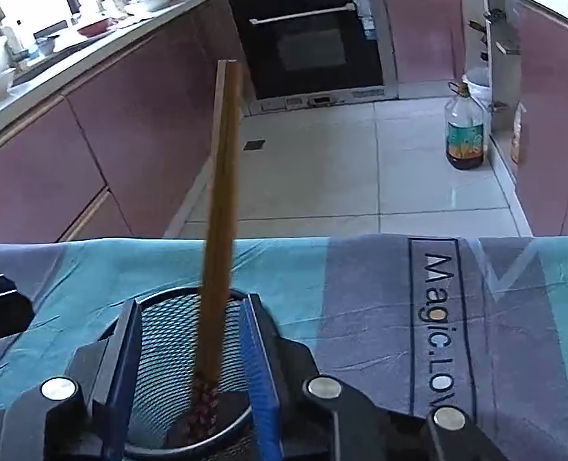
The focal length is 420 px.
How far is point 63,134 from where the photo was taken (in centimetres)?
96.2

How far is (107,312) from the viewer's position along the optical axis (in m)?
0.307

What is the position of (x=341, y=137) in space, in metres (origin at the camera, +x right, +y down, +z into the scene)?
(0.296, -0.453, 2.040)

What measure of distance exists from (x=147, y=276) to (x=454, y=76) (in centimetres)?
221.2

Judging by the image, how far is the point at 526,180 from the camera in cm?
117.8

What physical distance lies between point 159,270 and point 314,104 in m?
2.168

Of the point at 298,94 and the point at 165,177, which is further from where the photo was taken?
the point at 298,94

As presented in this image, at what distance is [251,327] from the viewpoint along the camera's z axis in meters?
0.098

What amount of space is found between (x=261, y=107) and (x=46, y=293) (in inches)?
87.36

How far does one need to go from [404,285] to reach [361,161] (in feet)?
5.276

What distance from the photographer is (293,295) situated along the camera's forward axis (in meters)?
0.296

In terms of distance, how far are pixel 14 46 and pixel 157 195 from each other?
82.7 cm

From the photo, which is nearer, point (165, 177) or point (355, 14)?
point (165, 177)

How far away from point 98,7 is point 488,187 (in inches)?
81.80

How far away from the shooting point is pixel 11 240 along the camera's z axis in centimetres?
78.3

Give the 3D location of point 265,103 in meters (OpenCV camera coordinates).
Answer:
(-0.091, -0.741, 2.396)

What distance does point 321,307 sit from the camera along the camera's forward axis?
28.4cm

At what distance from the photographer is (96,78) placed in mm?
1101

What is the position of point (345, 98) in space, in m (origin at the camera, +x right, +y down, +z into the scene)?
(0.372, -0.735, 2.291)

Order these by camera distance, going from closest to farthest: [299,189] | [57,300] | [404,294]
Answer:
[404,294] → [57,300] → [299,189]

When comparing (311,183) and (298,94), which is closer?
(311,183)

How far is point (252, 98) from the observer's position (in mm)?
2388

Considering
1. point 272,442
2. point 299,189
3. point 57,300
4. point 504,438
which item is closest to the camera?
point 272,442
